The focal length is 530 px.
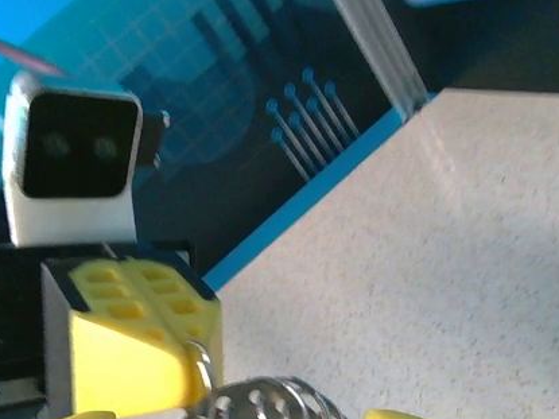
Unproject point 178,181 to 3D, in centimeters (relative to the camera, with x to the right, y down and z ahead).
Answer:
(-14.9, -4.1, 77.0)

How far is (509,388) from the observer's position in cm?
40.4

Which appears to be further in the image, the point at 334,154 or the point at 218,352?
the point at 334,154

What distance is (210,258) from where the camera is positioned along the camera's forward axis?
0.820 meters

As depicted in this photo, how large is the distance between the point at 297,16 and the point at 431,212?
1.192 ft

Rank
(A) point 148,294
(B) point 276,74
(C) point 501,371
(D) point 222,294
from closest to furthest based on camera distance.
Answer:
(A) point 148,294
(C) point 501,371
(D) point 222,294
(B) point 276,74

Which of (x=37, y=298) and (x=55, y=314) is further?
(x=37, y=298)

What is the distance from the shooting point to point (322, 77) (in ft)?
2.723

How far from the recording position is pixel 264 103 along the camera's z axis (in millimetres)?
800

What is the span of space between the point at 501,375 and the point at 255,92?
1.715ft

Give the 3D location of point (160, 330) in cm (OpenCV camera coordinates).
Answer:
(-3.4, 3.5, 14.9)

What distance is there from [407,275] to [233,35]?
0.421 meters

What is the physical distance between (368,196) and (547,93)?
0.241 m

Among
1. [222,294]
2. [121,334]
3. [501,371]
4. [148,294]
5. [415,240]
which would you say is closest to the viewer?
[121,334]

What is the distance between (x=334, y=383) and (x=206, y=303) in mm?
362

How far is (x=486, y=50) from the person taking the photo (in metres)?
0.701

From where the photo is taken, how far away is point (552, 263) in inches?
18.64

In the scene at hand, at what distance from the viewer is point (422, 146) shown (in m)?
0.737

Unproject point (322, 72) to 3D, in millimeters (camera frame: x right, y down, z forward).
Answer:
(64, -209, 827)

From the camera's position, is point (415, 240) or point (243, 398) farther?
point (415, 240)

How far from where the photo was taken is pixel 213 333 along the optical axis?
158mm

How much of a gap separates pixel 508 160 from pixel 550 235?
5.46 inches

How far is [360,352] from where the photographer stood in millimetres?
512
